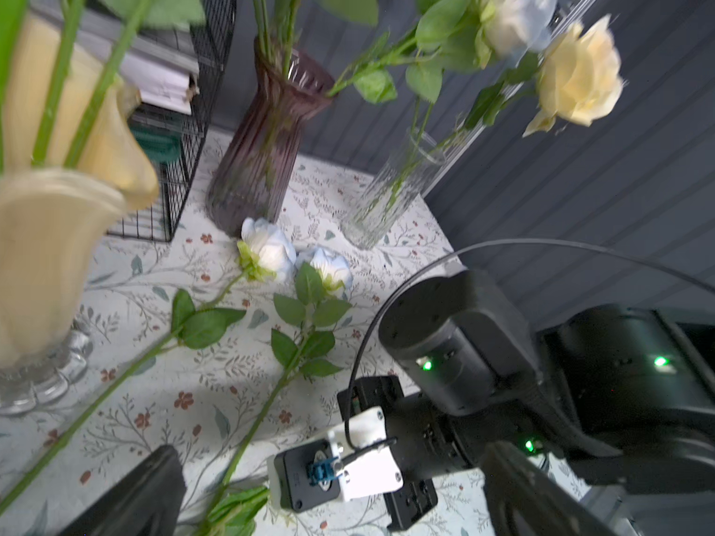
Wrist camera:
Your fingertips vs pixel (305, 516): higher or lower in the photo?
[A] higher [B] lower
[A] higher
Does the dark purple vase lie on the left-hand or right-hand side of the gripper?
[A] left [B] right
[A] left
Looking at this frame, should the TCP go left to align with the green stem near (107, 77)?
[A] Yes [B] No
[A] Yes
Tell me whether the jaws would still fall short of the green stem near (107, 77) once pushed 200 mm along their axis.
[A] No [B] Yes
[A] No
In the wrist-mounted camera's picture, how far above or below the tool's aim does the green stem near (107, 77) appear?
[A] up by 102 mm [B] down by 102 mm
[A] up by 102 mm
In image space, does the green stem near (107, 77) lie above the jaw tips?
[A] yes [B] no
[A] yes
